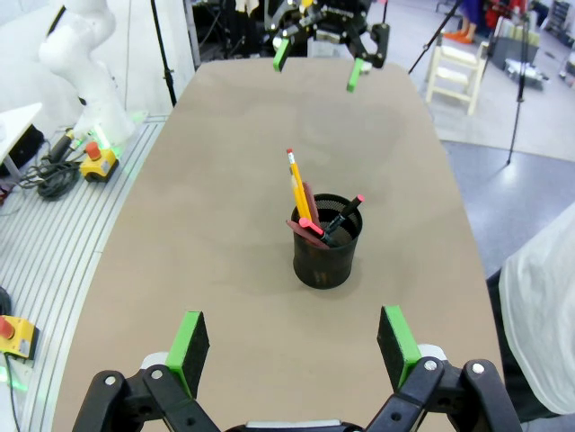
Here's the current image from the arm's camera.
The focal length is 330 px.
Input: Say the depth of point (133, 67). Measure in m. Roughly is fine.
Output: Depth: 1.55 m.
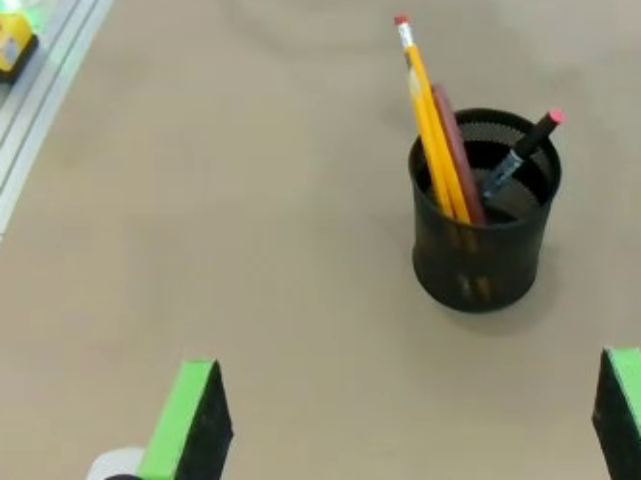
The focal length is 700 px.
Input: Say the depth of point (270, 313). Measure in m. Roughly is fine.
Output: Depth: 0.45 m.
